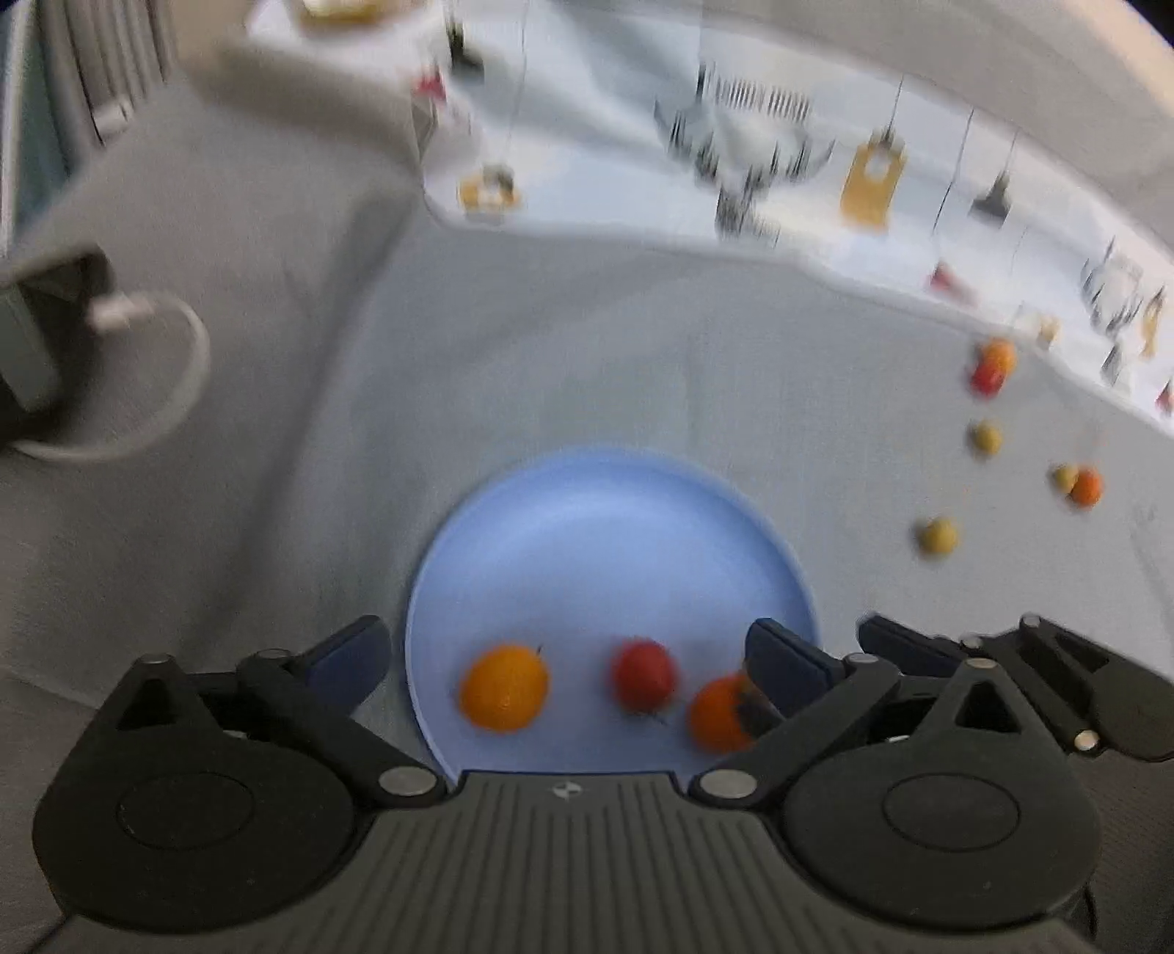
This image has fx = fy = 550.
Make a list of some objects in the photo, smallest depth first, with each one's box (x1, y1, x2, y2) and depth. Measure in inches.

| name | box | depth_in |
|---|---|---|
| red cherry tomato | [611, 638, 679, 714] | 8.9 |
| blue plate | [406, 450, 817, 781] | 10.3 |
| small yellow-green fruit | [918, 517, 959, 557] | 11.5 |
| small yellow-green fruit | [970, 420, 1003, 457] | 13.5 |
| red cherry tomato | [971, 360, 1006, 398] | 14.7 |

